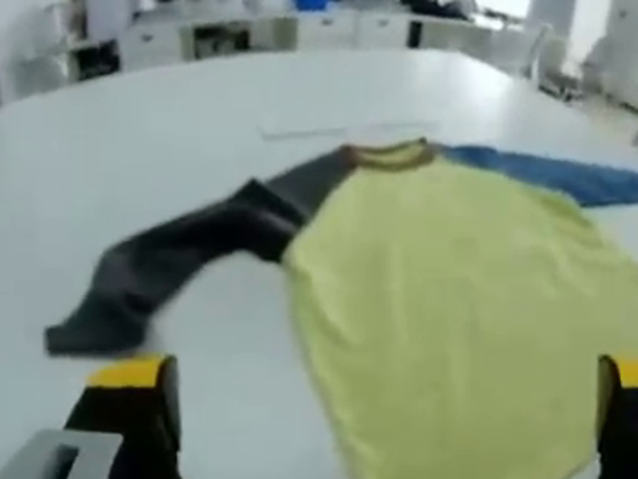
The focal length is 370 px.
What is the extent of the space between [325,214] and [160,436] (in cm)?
30.8

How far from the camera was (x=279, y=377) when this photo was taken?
238 millimetres

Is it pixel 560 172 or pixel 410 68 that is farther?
pixel 410 68

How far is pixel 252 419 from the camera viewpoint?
0.702ft

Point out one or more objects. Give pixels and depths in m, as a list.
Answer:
- dark grey sleeve (172, 257): 0.322 m
- blue sleeve (562, 176): 0.436 m

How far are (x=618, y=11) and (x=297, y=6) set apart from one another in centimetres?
423.0

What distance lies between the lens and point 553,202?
37.6cm

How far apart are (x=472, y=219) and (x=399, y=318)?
15.7cm

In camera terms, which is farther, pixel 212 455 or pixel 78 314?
pixel 78 314

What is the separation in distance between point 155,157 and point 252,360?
359 millimetres

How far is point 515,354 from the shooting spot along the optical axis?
236 mm

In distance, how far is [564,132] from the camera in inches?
22.63

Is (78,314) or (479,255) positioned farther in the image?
(479,255)

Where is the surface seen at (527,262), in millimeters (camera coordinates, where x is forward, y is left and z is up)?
(309, -196, -26)

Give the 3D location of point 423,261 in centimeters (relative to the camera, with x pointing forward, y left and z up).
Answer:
(31.8, -9.2, -2.0)

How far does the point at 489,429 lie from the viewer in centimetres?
19.6

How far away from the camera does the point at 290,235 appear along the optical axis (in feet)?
1.123

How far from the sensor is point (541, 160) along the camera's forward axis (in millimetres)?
475
